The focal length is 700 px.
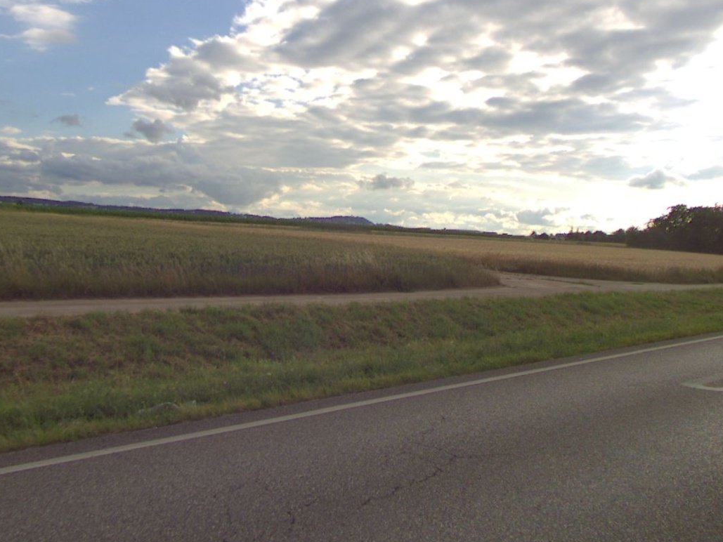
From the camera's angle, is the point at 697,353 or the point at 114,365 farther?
the point at 697,353

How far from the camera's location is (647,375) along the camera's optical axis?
9.06 meters

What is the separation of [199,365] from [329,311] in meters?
4.06

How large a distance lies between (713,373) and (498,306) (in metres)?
7.82

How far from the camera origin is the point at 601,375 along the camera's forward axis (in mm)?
8937

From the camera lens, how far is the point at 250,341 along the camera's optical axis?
1115cm

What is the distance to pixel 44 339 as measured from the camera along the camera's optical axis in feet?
29.6

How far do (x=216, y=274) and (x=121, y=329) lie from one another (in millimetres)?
6256

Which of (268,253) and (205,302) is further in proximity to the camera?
(268,253)

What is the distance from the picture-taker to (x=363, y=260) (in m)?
21.7

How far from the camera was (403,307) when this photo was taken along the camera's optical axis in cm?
1488

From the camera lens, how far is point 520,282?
86.9ft

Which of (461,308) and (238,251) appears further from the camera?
(238,251)

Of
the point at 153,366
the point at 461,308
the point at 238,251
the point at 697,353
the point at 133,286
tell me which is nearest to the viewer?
the point at 153,366

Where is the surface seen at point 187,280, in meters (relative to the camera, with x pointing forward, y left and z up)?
(15.59, 3.96, -0.22)

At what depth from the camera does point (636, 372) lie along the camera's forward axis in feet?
30.3

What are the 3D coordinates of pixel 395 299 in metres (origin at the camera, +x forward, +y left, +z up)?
(17.31, -0.78, -0.66)

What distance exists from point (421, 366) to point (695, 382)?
3.17m

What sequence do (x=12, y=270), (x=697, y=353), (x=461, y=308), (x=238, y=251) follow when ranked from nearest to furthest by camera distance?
(x=697, y=353)
(x=12, y=270)
(x=461, y=308)
(x=238, y=251)

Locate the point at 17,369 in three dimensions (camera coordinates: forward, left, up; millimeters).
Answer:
(8221, 4231, -1171)

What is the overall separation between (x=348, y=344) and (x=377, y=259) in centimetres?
832

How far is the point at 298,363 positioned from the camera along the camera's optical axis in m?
9.81

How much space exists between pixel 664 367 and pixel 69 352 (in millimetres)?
7840
